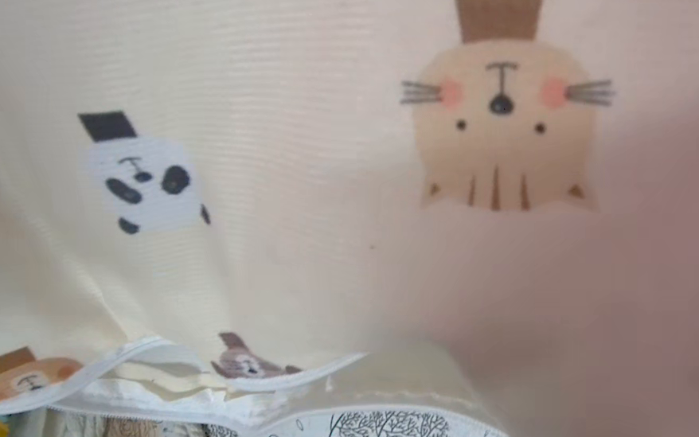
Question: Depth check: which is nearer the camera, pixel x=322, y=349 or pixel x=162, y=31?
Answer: The closer one is pixel x=162, y=31.

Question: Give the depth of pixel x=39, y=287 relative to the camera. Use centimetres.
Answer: That's 19 cm.

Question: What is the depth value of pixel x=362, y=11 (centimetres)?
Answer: About 9 cm from the camera.

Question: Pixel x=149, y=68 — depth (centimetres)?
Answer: The camera is 12 cm from pixel x=149, y=68.

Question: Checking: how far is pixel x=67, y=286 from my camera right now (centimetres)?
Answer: Maybe 19 cm.

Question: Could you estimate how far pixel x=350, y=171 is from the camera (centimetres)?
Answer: Close to 10 cm.

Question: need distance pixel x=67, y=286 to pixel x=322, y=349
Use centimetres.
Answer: Somewhere around 10 cm.

